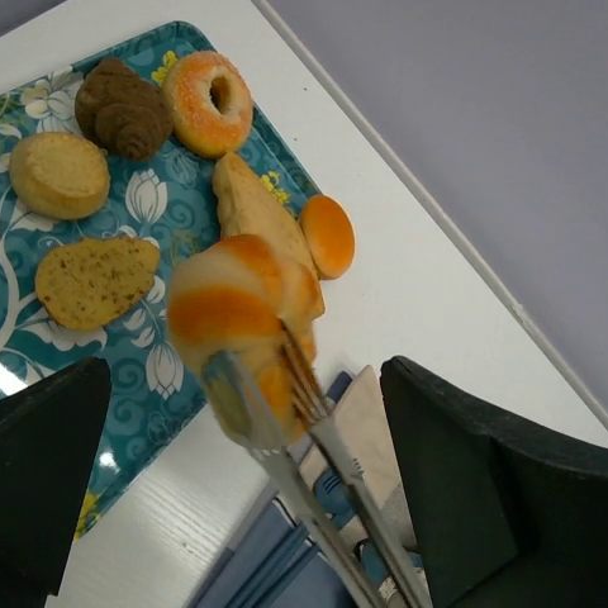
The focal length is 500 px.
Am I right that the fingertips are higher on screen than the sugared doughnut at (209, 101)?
no
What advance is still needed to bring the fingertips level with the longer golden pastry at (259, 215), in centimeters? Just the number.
22.8
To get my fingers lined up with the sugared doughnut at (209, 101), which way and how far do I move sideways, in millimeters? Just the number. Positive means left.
39
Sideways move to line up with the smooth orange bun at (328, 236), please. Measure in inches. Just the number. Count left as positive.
-2.5
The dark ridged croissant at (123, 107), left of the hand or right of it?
left
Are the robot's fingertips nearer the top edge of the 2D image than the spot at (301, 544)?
yes
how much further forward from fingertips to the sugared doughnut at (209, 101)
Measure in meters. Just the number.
0.317
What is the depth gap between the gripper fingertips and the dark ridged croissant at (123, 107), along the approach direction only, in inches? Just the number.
9.7
